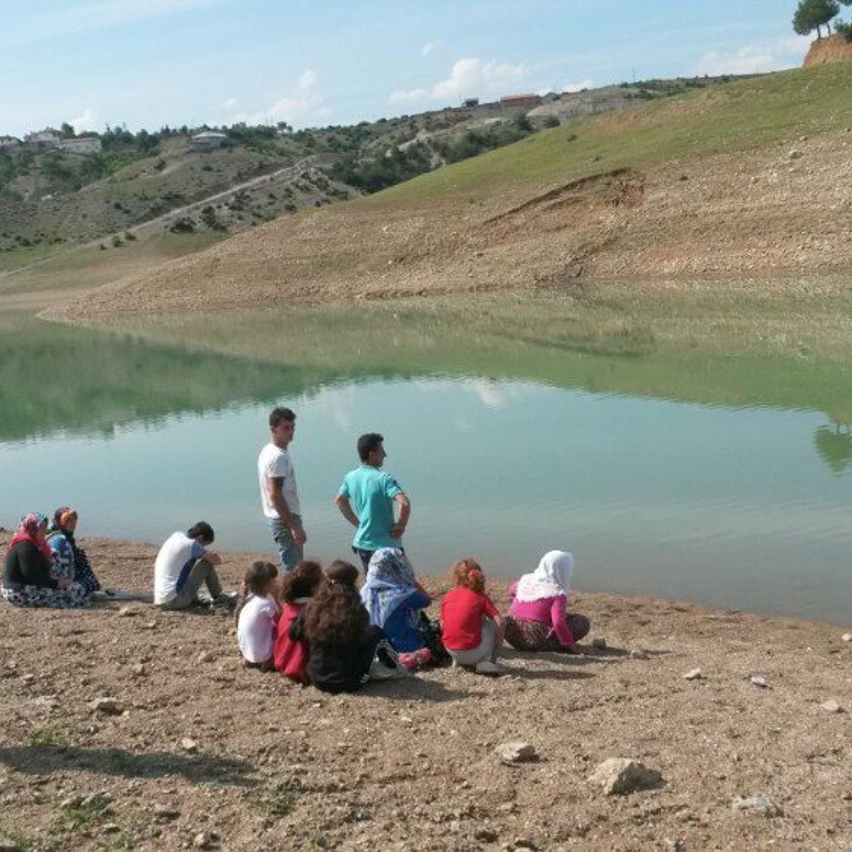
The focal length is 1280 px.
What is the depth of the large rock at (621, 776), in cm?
603.9
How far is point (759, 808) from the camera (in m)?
5.79
